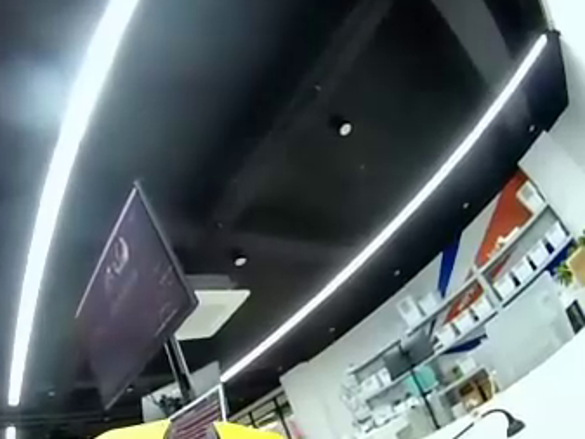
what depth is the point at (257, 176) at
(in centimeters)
278
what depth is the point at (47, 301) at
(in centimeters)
255
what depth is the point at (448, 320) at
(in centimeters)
507
